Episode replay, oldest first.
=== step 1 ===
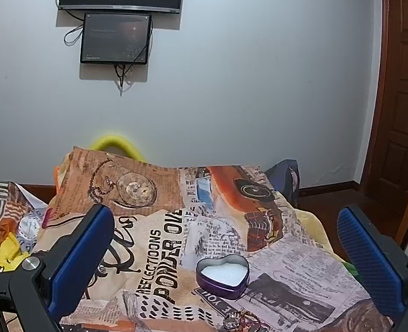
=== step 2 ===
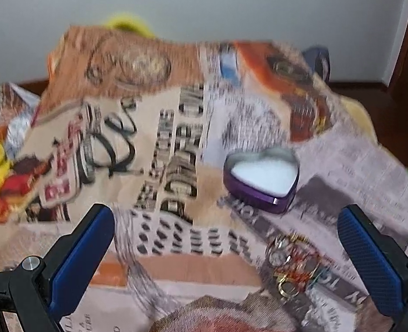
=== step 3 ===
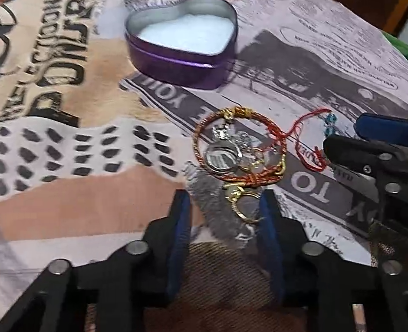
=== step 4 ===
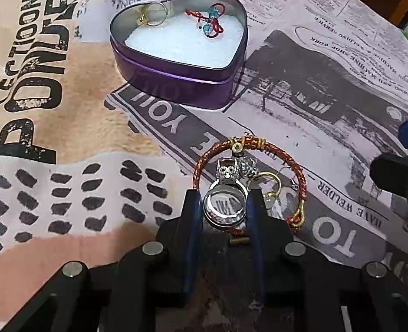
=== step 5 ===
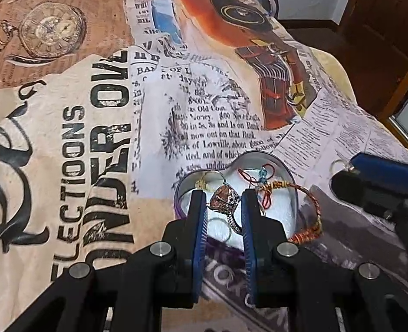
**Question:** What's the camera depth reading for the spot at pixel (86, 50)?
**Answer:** 0.38 meters.

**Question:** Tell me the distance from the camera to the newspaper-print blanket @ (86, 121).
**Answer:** 0.24 meters.

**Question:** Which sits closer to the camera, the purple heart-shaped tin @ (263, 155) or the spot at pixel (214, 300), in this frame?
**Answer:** The spot at pixel (214, 300).

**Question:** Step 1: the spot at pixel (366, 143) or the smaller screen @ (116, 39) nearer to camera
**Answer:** The smaller screen @ (116, 39).

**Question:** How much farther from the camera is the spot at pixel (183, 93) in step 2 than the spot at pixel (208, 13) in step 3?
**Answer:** 0.22 meters.

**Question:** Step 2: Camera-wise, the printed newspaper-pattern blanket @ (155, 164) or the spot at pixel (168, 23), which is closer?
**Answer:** The printed newspaper-pattern blanket @ (155, 164).

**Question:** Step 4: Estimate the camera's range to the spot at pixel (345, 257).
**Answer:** 0.12 meters.

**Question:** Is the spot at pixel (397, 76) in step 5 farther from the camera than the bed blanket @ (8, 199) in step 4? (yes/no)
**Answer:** Yes.

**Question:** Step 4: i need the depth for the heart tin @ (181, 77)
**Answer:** 0.15 meters.

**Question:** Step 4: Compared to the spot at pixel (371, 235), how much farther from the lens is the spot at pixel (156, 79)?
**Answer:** 0.04 meters.

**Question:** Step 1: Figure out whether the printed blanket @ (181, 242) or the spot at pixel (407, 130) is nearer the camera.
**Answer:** The printed blanket @ (181, 242).

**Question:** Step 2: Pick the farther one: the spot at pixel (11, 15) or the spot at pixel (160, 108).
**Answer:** The spot at pixel (11, 15).

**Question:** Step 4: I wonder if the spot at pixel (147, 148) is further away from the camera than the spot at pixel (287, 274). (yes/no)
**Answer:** Yes.

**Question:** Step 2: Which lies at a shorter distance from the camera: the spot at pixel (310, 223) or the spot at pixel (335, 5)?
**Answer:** The spot at pixel (310, 223).

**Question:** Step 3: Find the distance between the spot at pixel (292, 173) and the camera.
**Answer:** 0.16 meters.

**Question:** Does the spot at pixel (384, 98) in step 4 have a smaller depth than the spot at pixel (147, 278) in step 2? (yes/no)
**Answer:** Yes.

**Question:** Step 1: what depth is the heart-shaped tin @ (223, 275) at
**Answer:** 0.48 meters.

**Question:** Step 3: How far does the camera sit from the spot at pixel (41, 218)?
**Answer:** 0.11 meters.

